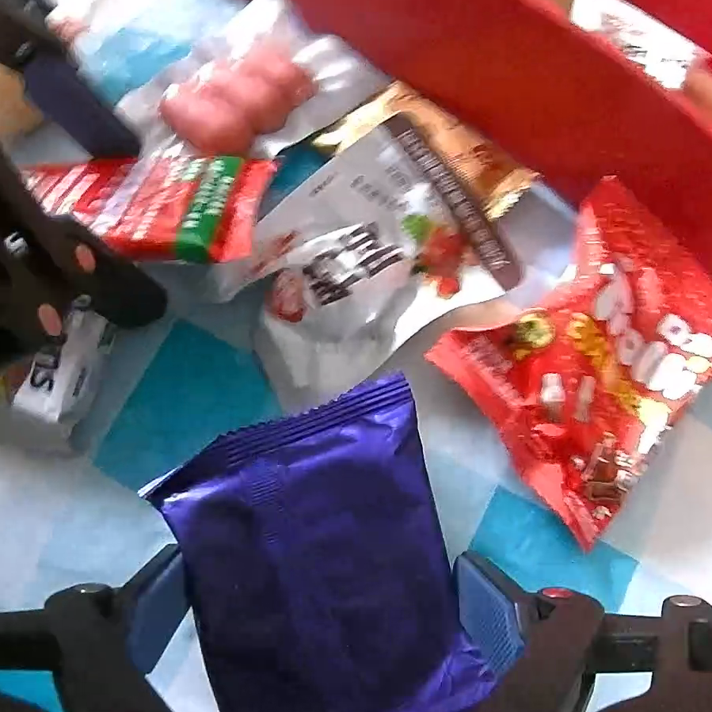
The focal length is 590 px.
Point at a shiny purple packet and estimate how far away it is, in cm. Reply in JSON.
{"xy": [321, 592], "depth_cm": 12.4}
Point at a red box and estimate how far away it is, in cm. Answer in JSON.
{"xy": [440, 20], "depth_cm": 14.9}
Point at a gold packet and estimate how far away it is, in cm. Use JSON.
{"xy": [493, 177], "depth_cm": 17.7}
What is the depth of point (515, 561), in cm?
16.2
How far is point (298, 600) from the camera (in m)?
0.123
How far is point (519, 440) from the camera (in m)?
0.156
